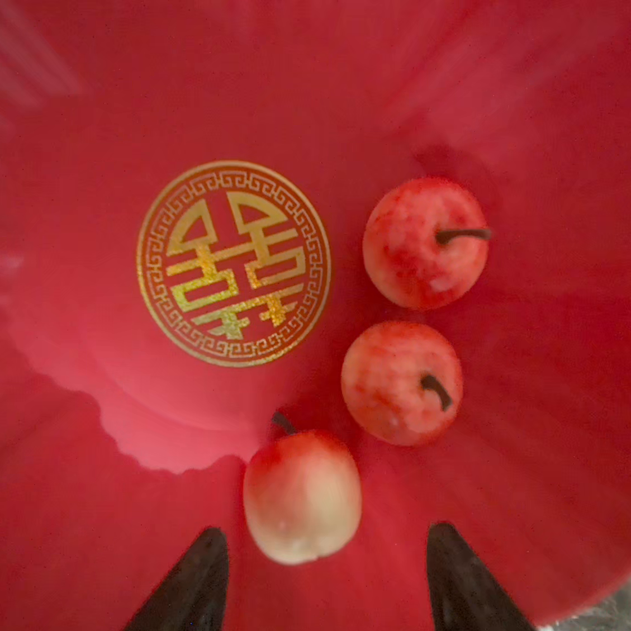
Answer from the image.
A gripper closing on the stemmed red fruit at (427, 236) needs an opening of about 3.4 cm.
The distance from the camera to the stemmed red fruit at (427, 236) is 9.8 cm.
